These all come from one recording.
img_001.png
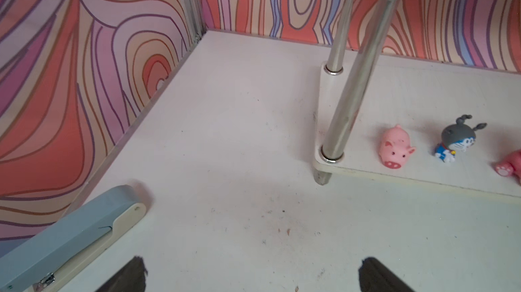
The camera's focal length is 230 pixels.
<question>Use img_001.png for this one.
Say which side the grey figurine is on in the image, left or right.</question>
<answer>right</answer>
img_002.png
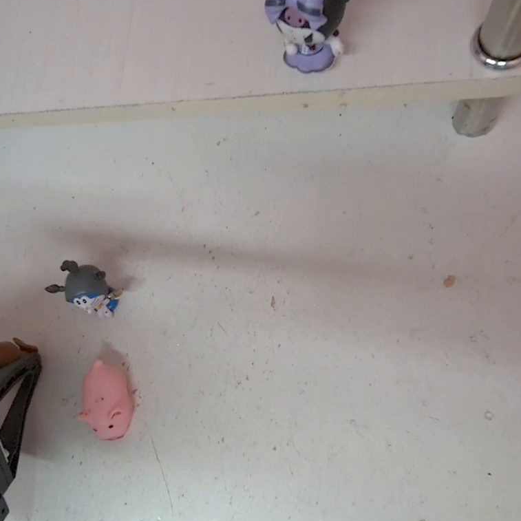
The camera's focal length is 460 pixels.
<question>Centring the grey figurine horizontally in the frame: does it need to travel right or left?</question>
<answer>right</answer>
